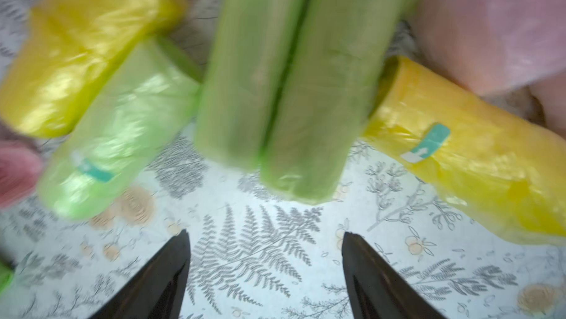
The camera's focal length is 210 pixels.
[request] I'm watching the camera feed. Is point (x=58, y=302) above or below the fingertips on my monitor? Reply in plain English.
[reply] Point (x=58, y=302) appears below the fingertips in the photo.
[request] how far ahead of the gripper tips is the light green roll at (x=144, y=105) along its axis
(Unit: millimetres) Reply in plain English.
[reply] Along the gripper's pointing direction, the light green roll at (x=144, y=105) lies ahead of the fingertips by 66 millimetres.
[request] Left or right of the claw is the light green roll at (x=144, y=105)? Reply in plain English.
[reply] The side of the gripper that the light green roll at (x=144, y=105) is on is the left.
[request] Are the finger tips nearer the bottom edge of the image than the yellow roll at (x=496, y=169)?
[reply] Yes.
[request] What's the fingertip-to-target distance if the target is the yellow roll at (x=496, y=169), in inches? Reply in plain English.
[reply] From the end effector fingertips to the yellow roll at (x=496, y=169) it is 5.6 inches.
